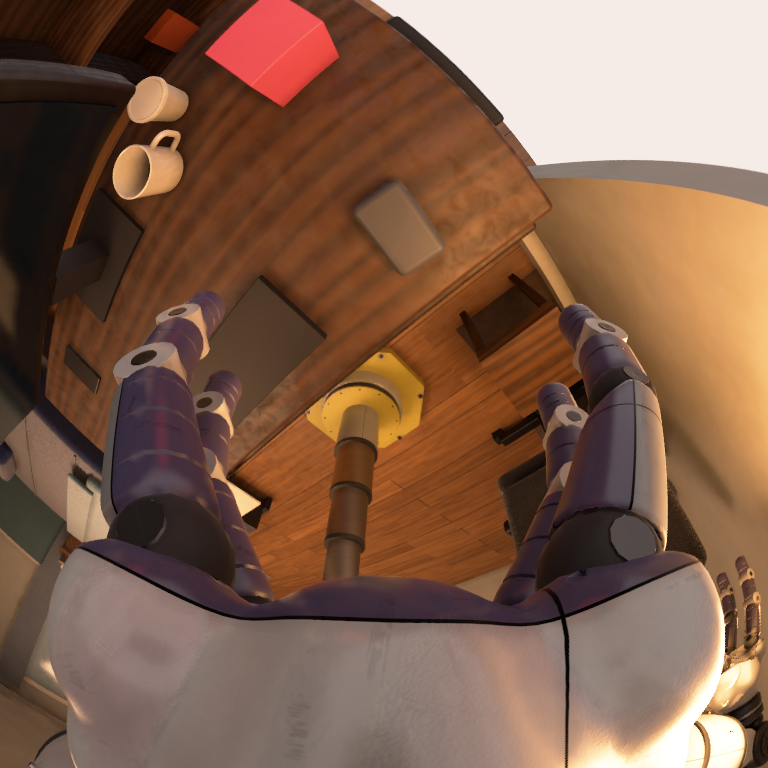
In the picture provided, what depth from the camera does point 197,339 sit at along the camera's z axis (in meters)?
0.139

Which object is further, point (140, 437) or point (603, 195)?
point (603, 195)

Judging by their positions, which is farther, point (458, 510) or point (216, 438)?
point (458, 510)

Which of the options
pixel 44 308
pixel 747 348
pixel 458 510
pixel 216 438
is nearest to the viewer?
pixel 216 438

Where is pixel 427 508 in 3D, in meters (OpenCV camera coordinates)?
(0.289, 0.828, 2.070)

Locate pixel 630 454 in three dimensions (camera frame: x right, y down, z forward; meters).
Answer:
(0.062, 0.018, 0.065)

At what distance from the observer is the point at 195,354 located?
133mm

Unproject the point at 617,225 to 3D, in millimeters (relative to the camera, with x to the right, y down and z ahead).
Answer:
(454, -308, 475)

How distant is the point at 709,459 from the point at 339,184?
3.598 ft

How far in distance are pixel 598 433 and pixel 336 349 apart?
0.542 m

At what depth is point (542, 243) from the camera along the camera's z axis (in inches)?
41.91

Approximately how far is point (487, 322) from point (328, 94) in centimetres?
113.5

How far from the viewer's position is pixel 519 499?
100.1cm

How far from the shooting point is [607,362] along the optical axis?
11.5 centimetres

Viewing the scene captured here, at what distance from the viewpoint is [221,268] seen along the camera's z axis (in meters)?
0.510

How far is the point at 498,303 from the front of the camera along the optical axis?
129.5 cm

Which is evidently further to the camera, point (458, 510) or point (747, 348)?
point (458, 510)

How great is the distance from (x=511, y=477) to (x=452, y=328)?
0.661 meters

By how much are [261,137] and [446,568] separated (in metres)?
3.101

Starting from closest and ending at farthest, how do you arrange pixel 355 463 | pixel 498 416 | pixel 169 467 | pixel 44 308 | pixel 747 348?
pixel 169 467 → pixel 747 348 → pixel 44 308 → pixel 355 463 → pixel 498 416

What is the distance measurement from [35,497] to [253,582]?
4.725 meters

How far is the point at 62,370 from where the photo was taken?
25.18 inches

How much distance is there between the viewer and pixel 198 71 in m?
0.305
